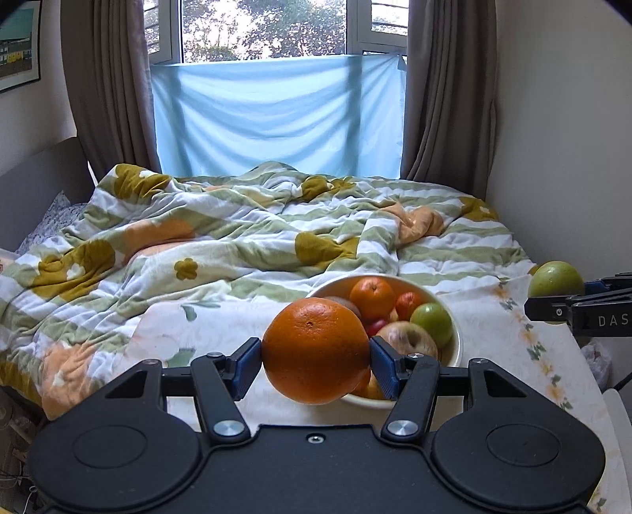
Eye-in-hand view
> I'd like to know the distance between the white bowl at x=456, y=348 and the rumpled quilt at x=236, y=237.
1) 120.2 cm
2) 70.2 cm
2) 70.2 cm
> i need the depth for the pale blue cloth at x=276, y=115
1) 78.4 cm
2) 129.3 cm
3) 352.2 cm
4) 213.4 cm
2) 129.3 cm
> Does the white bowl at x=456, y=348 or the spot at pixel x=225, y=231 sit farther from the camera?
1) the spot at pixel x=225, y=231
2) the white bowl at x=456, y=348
1) the spot at pixel x=225, y=231
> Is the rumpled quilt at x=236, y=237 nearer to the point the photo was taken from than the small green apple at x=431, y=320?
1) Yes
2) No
2) No
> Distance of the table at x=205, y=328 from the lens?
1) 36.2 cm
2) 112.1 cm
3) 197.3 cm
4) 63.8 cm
1) 36.2 cm
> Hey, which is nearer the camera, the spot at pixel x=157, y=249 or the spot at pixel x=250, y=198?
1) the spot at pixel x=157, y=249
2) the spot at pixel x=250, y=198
1) the spot at pixel x=157, y=249
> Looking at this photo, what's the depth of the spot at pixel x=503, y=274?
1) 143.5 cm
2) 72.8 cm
2) 72.8 cm
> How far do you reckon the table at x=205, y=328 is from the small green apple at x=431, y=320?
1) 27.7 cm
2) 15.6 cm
1) 27.7 cm
